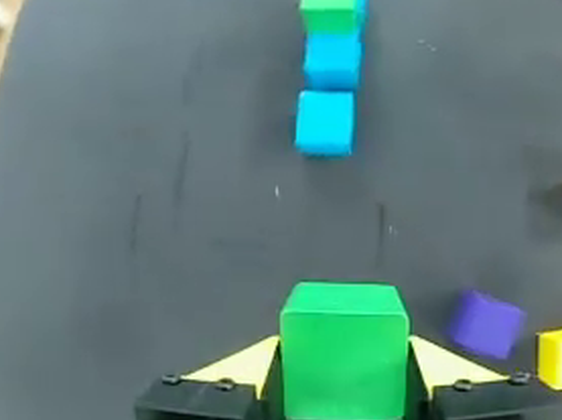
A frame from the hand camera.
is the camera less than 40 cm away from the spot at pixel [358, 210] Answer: Yep.
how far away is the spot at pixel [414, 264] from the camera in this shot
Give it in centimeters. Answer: About 24.4 cm.
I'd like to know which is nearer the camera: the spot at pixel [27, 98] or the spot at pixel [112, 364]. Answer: The spot at pixel [112, 364].
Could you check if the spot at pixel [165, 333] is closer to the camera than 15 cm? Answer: Nope.
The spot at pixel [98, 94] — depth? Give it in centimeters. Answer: About 30.4 cm.
